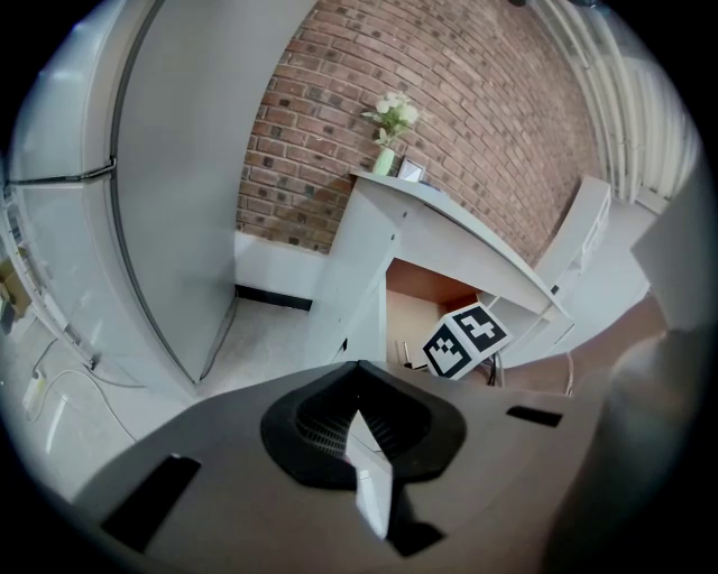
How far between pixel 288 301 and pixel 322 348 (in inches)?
20.58

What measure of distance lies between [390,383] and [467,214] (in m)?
0.161

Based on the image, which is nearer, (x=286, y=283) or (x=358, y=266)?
(x=358, y=266)

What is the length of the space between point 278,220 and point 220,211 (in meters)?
0.258

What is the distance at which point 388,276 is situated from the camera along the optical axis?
0.358 m

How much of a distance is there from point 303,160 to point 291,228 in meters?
0.279

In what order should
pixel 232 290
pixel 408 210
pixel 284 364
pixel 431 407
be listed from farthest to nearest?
pixel 232 290
pixel 284 364
pixel 408 210
pixel 431 407

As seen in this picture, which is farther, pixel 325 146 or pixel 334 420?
pixel 325 146

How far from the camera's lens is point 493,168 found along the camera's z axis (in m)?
0.639

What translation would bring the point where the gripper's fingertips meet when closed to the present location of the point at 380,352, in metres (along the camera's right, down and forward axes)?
(0.020, 0.031, 0.091)

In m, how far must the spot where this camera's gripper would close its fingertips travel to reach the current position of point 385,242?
0.166

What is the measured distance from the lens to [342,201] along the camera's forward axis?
65.9cm

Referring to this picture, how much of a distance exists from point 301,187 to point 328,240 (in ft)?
0.838

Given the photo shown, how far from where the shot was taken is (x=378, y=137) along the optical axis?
0.519 metres

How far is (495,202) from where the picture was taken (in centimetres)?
76.2

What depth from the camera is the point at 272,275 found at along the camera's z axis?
2.515 ft

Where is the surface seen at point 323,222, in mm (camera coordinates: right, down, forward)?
(-149, -270, 700)

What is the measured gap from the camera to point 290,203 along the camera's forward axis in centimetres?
62.1

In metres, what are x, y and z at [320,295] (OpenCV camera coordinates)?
(-0.154, 0.044, 0.680)

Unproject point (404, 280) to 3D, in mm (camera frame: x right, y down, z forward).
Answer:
(103, -9, 369)

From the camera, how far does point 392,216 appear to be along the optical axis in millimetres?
226

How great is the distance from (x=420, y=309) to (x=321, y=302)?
35.7 cm

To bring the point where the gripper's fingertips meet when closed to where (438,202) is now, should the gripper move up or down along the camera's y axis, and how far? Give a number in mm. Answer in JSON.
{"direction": "up", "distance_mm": 125}

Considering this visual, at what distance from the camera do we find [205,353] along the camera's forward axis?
46.7 cm

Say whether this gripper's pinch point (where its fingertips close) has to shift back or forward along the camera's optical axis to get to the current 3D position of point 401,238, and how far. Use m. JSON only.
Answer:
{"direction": "forward", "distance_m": 0.097}

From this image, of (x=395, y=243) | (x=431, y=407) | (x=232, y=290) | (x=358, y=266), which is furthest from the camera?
(x=232, y=290)

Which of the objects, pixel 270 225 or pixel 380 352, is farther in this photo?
pixel 270 225
